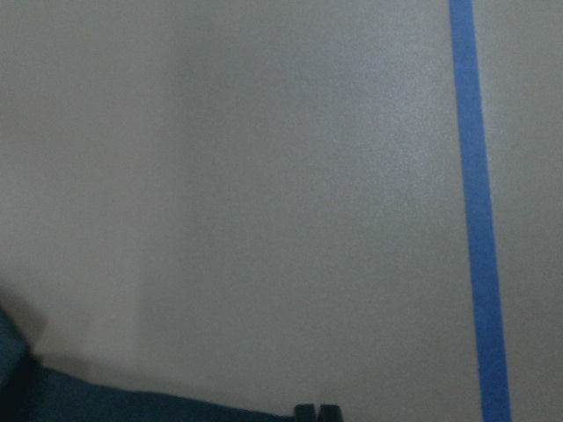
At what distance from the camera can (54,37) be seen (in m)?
0.223

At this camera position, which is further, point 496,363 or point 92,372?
point 92,372

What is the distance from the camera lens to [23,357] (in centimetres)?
17.9

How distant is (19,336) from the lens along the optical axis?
18.4cm

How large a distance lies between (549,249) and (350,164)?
85mm

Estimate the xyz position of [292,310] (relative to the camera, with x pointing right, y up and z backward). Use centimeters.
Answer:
(0.4, -4.2, -16.9)

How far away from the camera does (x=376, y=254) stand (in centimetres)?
16.9

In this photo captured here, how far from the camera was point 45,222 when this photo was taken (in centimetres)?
19.7

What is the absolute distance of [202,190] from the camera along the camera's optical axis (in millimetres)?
189

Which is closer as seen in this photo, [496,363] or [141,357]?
[496,363]

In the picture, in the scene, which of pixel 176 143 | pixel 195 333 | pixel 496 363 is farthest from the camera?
pixel 176 143

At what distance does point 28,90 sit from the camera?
0.217 metres

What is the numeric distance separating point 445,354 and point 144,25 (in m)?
0.214

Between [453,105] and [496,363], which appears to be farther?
[453,105]

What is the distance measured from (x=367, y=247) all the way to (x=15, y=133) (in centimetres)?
18.8

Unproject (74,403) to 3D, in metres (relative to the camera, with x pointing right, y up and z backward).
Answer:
(-0.087, -0.081, -0.169)

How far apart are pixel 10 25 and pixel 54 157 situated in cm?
9.1

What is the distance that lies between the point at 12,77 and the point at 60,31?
3.6 cm

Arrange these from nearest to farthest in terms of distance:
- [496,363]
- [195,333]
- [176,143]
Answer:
[496,363], [195,333], [176,143]

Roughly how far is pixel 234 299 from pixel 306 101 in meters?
0.096

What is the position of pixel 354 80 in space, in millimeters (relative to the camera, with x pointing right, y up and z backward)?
(34, 60, -190)

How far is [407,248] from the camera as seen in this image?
16.8 centimetres

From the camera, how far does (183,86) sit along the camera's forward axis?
20.3cm
